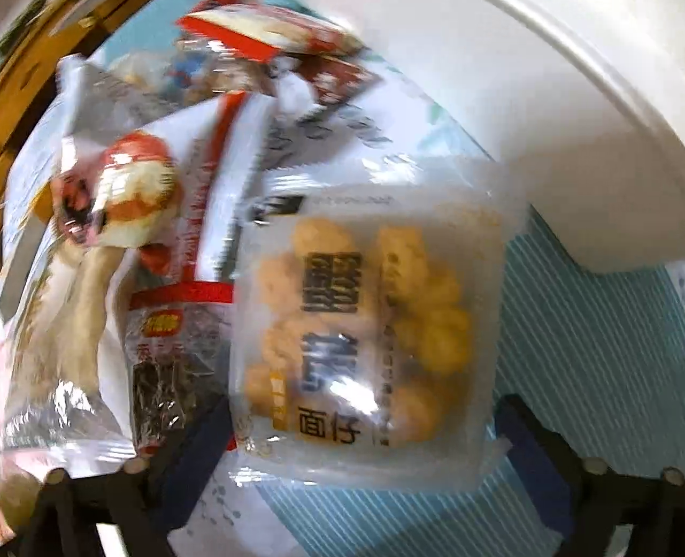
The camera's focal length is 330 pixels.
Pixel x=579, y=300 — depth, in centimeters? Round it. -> 11
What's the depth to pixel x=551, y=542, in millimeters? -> 90
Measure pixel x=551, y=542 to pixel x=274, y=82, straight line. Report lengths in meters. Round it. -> 0.27
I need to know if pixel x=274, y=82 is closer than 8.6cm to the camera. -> no
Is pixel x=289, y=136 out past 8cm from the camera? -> yes
